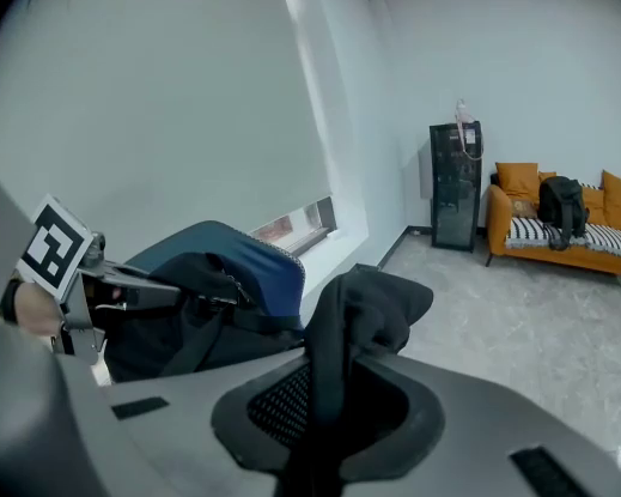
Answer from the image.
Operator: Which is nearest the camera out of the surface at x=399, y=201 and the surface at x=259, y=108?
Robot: The surface at x=259, y=108
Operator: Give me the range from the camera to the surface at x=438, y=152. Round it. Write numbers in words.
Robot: One hundred five centimetres
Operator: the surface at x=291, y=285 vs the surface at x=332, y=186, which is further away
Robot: The surface at x=332, y=186
